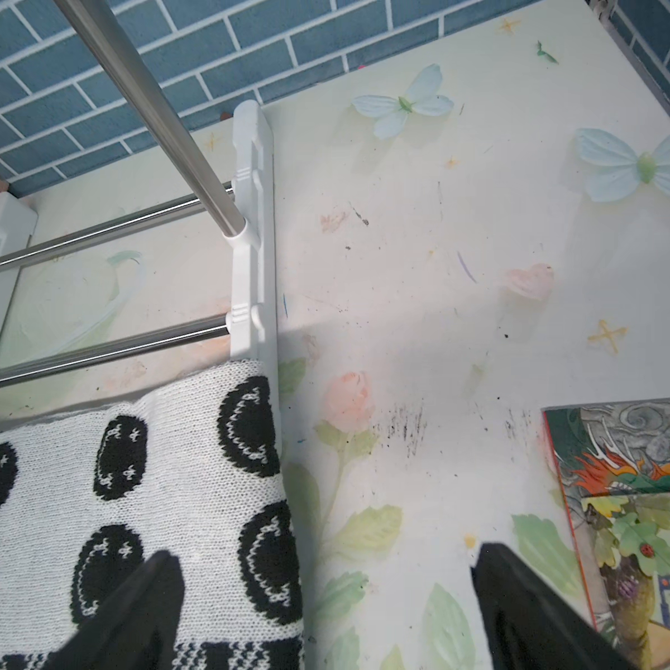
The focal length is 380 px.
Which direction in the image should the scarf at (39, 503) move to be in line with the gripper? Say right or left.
right
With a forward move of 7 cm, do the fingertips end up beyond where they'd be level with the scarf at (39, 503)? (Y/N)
N
